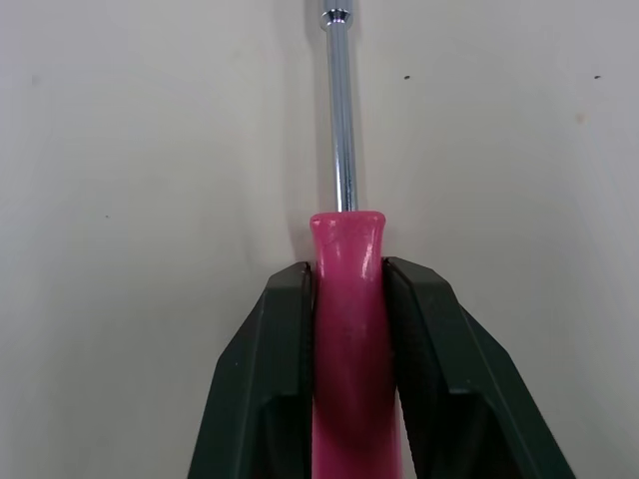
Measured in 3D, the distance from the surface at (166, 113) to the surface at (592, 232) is 128 millimeters.
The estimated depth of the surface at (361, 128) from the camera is 111 millimeters.
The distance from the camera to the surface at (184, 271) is 107 millimeters.
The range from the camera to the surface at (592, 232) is 111 millimeters.
